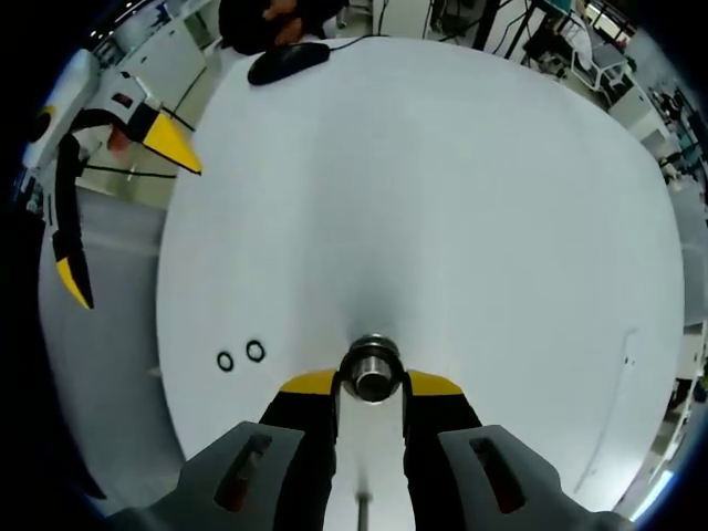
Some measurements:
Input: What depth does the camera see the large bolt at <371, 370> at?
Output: 108 mm
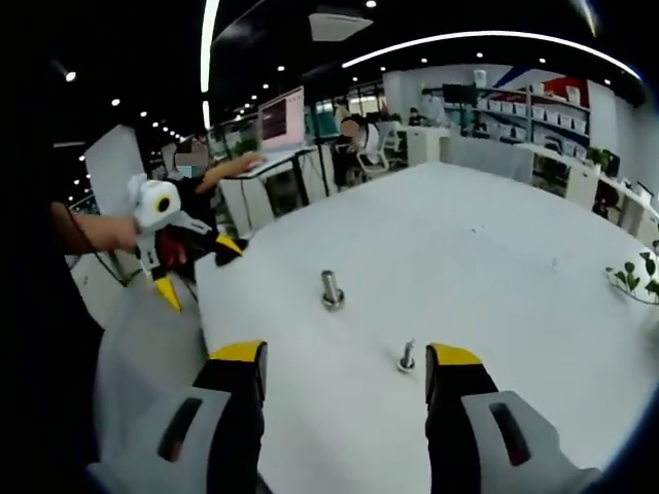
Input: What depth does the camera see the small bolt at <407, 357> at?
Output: 220 mm
